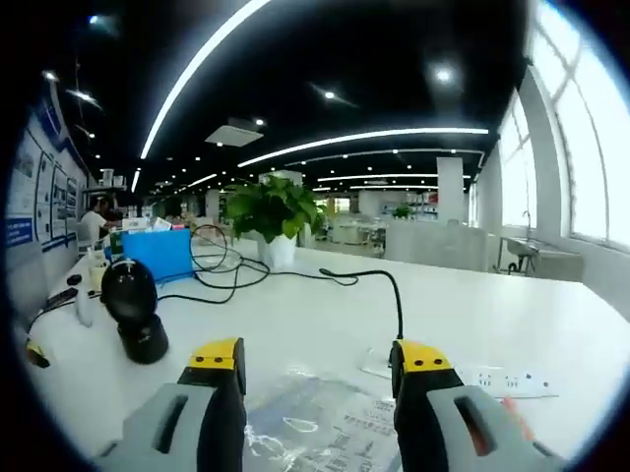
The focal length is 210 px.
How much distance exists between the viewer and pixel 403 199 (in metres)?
4.879

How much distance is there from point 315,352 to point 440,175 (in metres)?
5.296

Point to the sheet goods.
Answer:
(329, 428)

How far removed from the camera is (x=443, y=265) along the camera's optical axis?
29.35 inches

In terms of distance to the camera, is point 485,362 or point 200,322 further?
point 200,322

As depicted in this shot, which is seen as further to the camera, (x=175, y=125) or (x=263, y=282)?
(x=175, y=125)

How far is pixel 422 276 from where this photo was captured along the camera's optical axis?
592mm

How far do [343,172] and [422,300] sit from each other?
16.664 ft

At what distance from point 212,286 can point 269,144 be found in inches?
179.78

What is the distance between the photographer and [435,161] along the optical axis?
469.5 cm

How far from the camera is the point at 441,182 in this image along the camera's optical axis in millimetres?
4395

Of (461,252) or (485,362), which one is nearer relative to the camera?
(485,362)

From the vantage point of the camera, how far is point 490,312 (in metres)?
0.321

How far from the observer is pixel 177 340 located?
237 millimetres

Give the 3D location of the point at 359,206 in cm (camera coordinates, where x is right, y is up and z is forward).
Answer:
(78.6, 90.0, 493.5)

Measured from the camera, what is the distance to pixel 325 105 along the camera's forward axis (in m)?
2.874

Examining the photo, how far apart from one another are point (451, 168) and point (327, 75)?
3.749 metres

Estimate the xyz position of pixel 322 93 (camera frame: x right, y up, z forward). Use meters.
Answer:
(-0.071, 2.247, 2.552)
